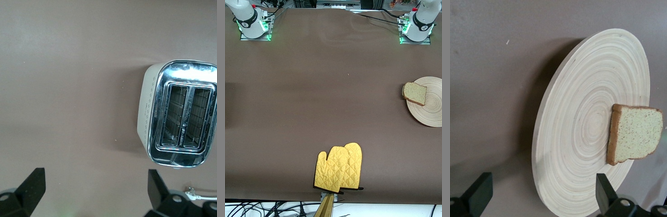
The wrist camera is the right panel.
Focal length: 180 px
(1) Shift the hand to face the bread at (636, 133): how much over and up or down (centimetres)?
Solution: 16.7 cm to the right and 0.2 cm up, then it's aligned.
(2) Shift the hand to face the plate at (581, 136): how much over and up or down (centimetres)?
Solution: 5.1 cm to the right and 1.1 cm up, then it's aligned.
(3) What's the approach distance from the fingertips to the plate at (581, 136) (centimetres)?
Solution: Close to 11.7 cm.
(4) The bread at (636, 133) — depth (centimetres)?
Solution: About 34.1 cm.
